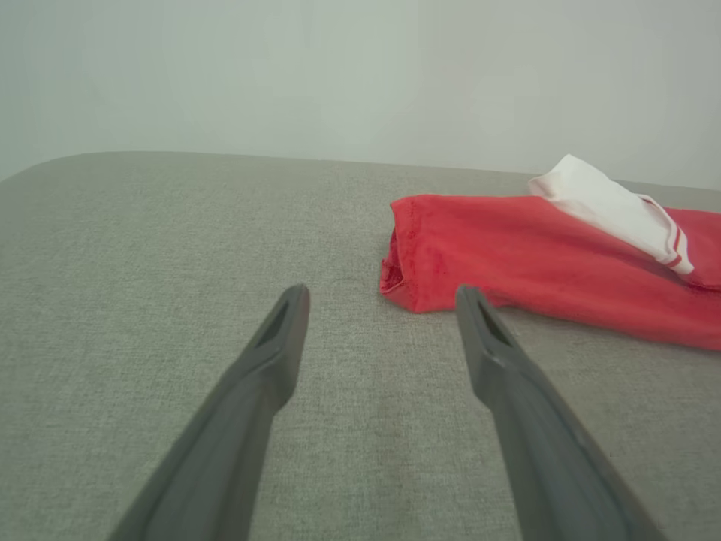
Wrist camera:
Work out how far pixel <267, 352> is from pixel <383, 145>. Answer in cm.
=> 57.7
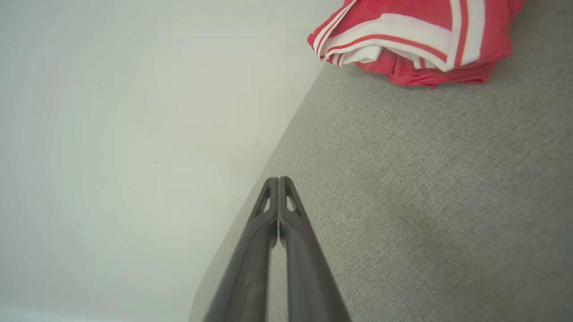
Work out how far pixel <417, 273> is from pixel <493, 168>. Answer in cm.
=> 8.3
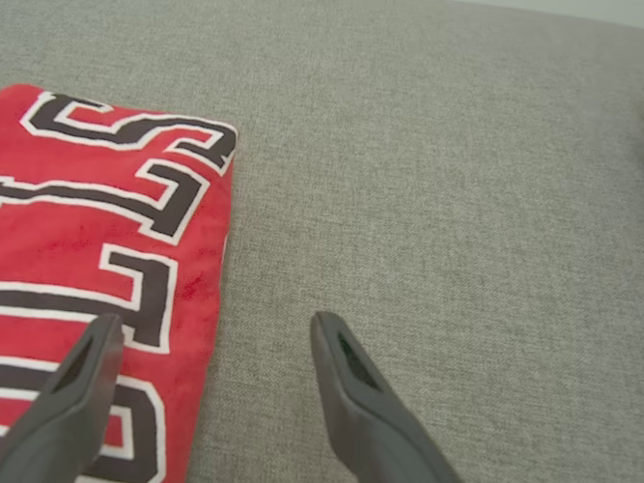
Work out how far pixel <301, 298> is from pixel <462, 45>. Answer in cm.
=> 21.4
